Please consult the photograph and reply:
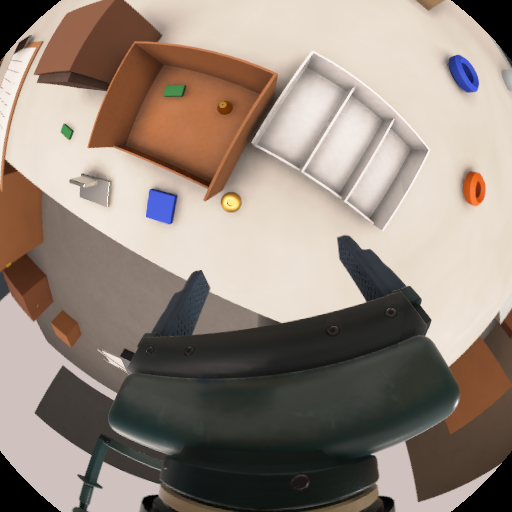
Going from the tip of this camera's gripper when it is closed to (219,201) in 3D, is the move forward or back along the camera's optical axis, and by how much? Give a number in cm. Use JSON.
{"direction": "forward", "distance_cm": 13.4}

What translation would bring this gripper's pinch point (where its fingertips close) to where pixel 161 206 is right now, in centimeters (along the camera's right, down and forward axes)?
(-16.3, -8.7, 12.8)

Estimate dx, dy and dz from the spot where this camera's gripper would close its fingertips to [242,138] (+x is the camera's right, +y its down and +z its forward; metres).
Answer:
(-0.026, -0.140, 0.039)

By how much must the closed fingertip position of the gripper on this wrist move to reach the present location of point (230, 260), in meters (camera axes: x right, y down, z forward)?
(-0.055, 0.001, 0.180)

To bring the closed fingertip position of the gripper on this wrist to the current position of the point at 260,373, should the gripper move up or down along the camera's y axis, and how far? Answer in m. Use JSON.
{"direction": "down", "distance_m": 0.027}

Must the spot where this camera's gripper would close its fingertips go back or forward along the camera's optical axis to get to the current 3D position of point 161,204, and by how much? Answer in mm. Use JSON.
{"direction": "forward", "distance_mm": 126}

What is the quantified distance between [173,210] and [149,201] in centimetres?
4.6

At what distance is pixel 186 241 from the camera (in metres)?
0.319

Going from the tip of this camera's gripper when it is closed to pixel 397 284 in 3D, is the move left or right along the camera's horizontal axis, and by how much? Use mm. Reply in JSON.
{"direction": "right", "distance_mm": 56}

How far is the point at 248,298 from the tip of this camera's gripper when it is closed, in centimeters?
23.0

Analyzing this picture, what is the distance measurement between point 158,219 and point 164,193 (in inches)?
1.81

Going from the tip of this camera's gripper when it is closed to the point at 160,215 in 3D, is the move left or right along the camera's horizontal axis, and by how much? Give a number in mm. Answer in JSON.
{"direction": "left", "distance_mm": 167}

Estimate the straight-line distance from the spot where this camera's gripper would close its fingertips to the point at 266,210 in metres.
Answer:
0.158

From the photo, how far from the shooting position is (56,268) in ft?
4.557

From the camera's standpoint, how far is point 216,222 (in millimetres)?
302

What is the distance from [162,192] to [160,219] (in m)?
0.045

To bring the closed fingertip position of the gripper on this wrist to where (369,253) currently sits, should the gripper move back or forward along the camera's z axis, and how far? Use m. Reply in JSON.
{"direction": "back", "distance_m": 0.048}

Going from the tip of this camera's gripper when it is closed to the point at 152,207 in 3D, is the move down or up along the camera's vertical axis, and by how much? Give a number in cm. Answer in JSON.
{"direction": "up", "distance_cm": 8.7}

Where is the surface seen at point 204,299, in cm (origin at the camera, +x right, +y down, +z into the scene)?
(-4.1, 3.5, 14.8)

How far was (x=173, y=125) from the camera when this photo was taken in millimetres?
229
